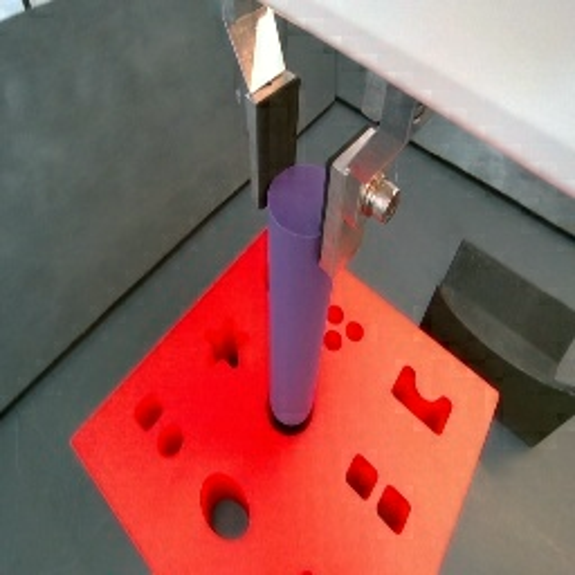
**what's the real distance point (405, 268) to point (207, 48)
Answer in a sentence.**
From point (405, 268) to point (207, 48) it is 11.9 inches.

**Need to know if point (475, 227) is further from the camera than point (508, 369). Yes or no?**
yes

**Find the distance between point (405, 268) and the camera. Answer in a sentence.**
In this image, the depth of point (405, 268) is roughly 15.5 inches.

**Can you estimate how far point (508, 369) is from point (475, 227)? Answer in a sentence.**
Measured point to point, point (475, 227) and point (508, 369) are 7.4 inches apart.

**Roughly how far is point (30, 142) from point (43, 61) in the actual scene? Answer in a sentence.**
The real-world distance between point (30, 142) and point (43, 61) is approximately 2.3 inches.

